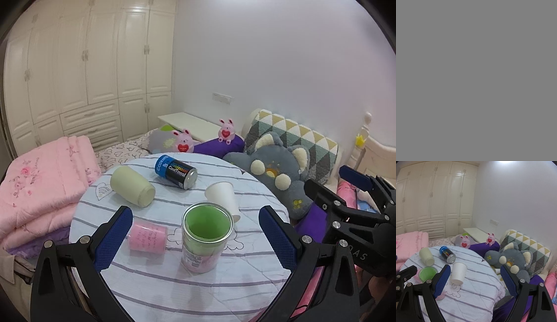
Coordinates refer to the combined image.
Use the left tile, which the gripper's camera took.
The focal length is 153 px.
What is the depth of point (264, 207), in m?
0.101
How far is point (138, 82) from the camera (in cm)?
164.9
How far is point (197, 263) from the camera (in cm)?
19.6
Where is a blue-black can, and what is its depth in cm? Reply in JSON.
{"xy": [176, 171], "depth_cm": 39.6}
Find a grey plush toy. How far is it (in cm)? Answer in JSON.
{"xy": [280, 173], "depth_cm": 76.1}
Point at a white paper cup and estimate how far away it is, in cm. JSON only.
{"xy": [223, 198], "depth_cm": 31.7}
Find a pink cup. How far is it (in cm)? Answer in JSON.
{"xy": [148, 238], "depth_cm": 23.3}
